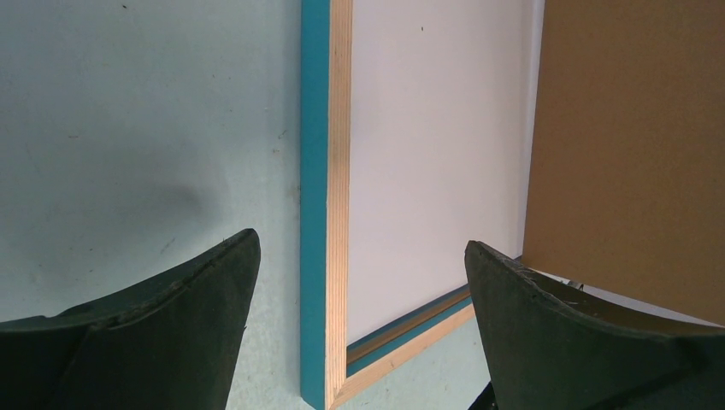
**Question:** camera to the spot at (369, 300) distance pls
Give it in cm. Roughly is fine.
**Answer:** Looks like 24 cm.

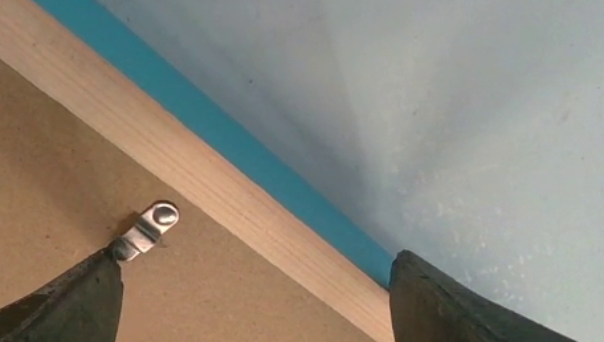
**Question:** camera to the rail located at (130, 122) distance pls
Give it in cm. Roughly is fine.
**Answer:** Looks like 12 cm.

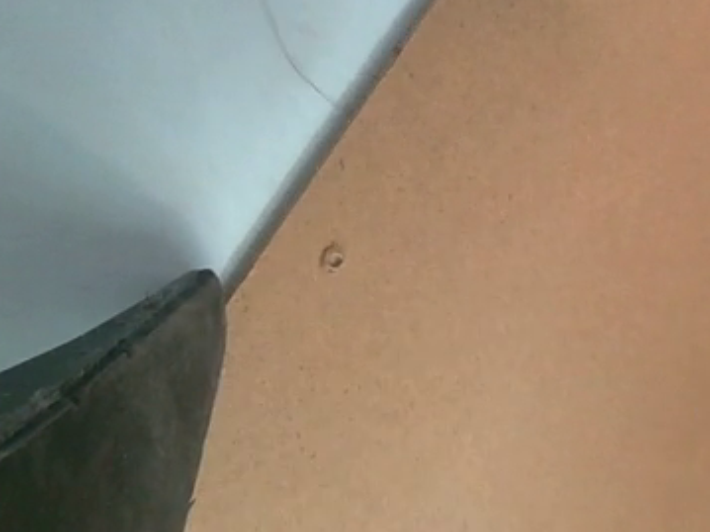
**Question:** camera to the board located at (683, 109) distance pls
Give it in cm. Roughly is fine.
**Answer:** Looks like 21 cm.

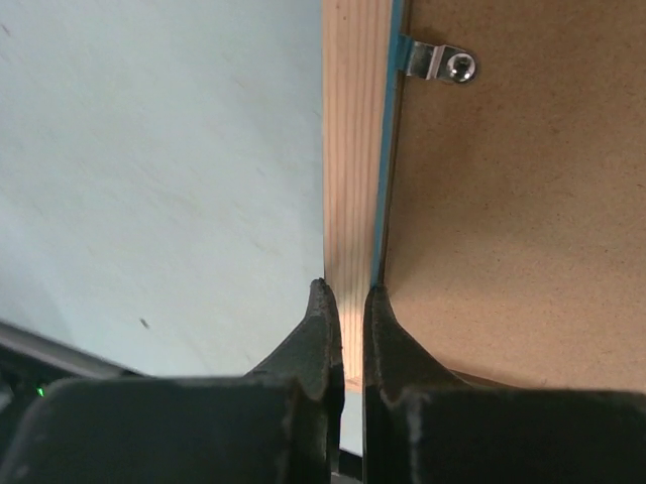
**Question:** camera to the spot at (404, 109) distance pls
Give it in cm. Roughly is fine.
**Answer:** Looks like 11 cm.

